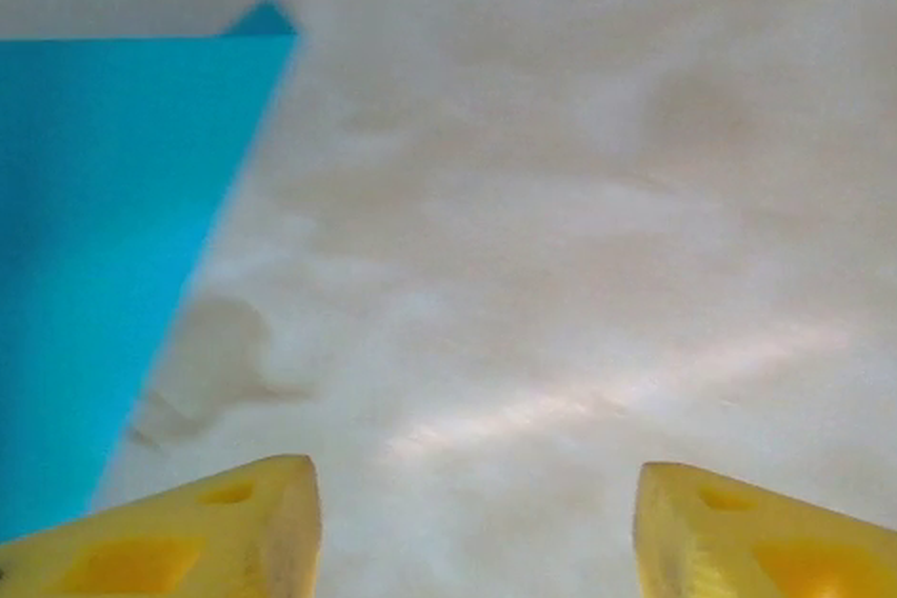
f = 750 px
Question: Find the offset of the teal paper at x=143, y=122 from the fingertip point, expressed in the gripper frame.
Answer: 5.7 cm to the left / 3.2 cm up / 5.1 cm forward

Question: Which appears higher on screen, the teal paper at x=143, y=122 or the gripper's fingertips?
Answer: the teal paper at x=143, y=122

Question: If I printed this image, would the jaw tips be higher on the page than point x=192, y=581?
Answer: yes

